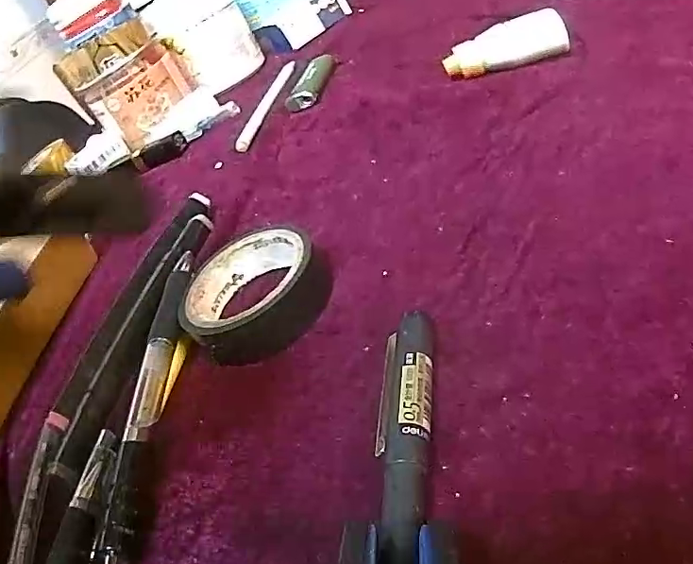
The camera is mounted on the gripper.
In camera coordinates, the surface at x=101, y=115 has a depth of 452 mm.
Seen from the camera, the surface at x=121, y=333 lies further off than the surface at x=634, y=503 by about 124 mm.
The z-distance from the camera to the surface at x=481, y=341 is 168 mm.
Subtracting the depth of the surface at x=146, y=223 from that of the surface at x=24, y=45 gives 1455 mm.
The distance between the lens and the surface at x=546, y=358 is 153 mm.
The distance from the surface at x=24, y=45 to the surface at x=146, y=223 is 1951 mm.
